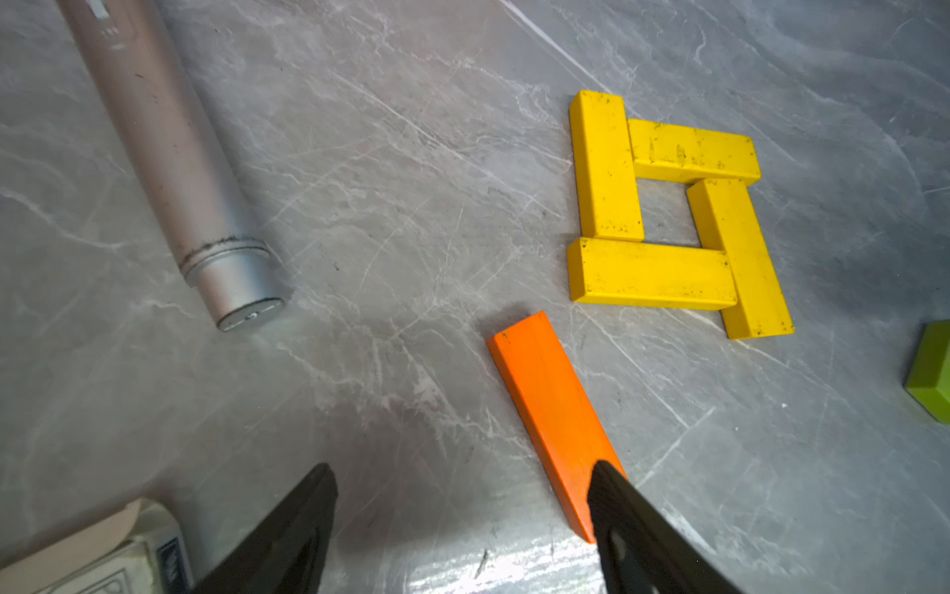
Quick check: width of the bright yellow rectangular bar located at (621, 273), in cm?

3.2 cm.

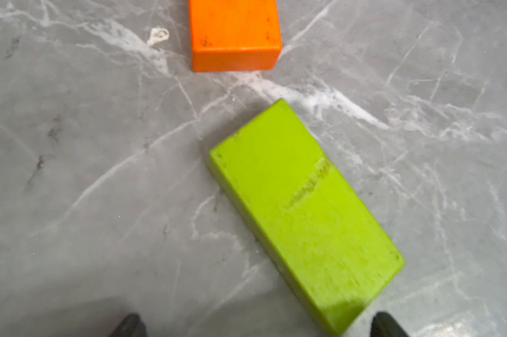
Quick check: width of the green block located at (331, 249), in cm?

3.0 cm.

